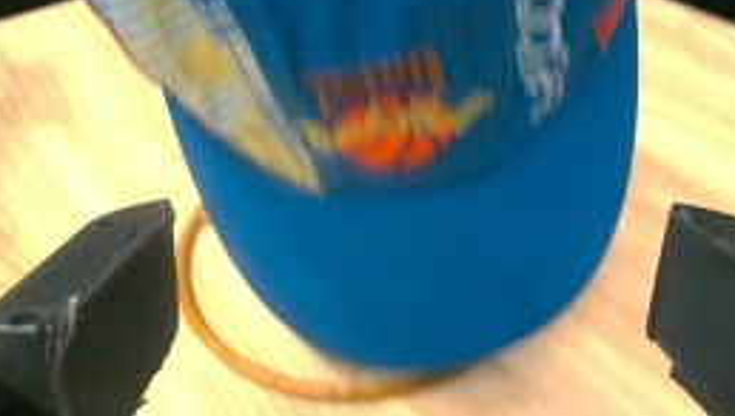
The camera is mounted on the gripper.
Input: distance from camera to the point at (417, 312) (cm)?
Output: about 20.3cm
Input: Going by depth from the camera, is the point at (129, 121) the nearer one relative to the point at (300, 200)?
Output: no
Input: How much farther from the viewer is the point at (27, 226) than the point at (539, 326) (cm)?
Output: about 8.6cm
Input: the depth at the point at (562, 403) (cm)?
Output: about 22.7cm
